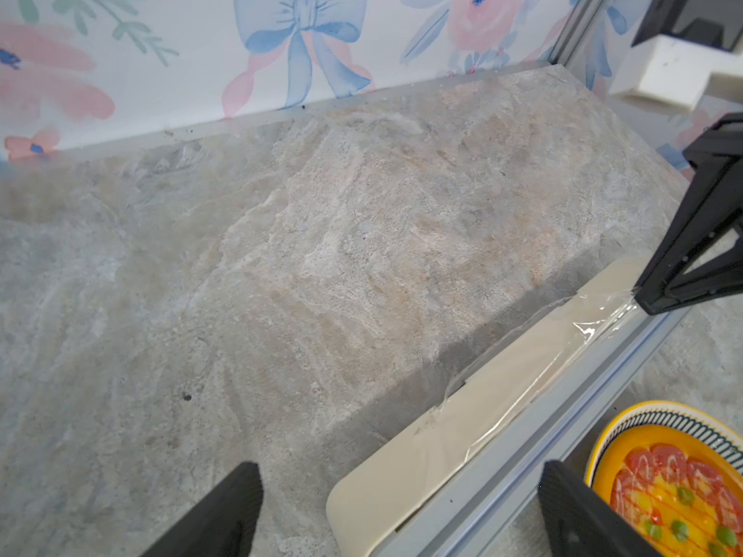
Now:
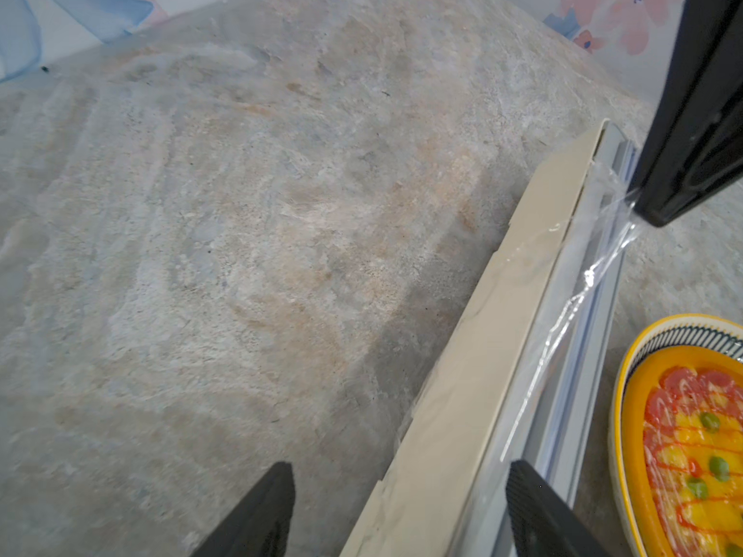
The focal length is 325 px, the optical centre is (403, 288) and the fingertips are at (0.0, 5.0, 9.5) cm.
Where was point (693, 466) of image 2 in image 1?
[656, 516]
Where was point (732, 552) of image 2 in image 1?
out of view
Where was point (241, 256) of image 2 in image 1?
[380, 247]
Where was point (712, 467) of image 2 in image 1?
[673, 526]
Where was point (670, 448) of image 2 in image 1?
[639, 493]
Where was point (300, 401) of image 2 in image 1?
[390, 343]
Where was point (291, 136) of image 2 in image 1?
[430, 184]
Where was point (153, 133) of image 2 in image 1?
[351, 160]
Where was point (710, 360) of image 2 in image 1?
[705, 454]
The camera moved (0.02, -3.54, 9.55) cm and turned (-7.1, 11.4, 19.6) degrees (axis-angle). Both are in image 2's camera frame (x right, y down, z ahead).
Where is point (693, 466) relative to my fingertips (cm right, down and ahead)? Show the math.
Match in image 1: (656, 516)
Lens distortion: small
With the camera's turn undone = (656, 516) rotated by (7.1, -11.4, -19.6) degrees = (598, 368)
Parallax in y = 368 − 466 = -98 px
Pixels from centre = 368 − 288 = 80 px
Depth = (focal length × move down − pixels from centre × move ahead) / parallax = (325 × (-3.54) − 80 × 9.55) / (-98) = (-1150.5 − 764) / (-98) = -1914.5 / (-98) = 19.5 cm
Right of the camera ≈ 17.5 cm
Down from the camera ≈ 10.0 cm
Offset = (right, down, depth) − fingertips = (17.5, 10.0, 19.5) − (0.0, 5.0, 9.5) = (17.5, 5.0, 10.0) cm
Between the fingers? no
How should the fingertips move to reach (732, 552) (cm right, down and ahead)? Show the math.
Match in image 1: out of view, so can't triangulate
Estimated depth ≈ 16.6 cm
Right of the camera ≈ 16.9 cm
Down from the camera ≈ 12.7 cm
Offset = (right, down, depth) − fingertips = (16.9, 12.7, 16.6) − (0.0, 5.0, 9.5) = (16.9, 7.7, 7.1) cm
Between the fingers? no
